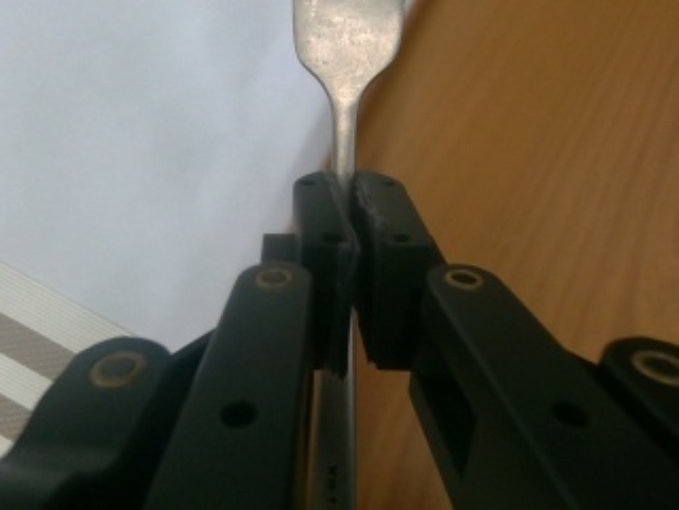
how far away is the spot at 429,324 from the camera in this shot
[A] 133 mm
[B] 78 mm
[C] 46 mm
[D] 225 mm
[B] 78 mm

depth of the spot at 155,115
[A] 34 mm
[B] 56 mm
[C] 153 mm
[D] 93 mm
[C] 153 mm

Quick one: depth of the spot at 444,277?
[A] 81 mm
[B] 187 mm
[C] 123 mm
[A] 81 mm

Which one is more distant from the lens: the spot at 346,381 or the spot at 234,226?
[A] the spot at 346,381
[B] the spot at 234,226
[B] the spot at 234,226

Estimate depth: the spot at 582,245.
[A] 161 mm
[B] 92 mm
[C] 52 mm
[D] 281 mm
[A] 161 mm

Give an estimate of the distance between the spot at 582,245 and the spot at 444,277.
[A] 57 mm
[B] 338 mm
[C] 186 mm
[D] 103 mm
[D] 103 mm

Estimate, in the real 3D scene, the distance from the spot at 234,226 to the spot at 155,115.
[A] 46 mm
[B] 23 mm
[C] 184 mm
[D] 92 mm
[A] 46 mm

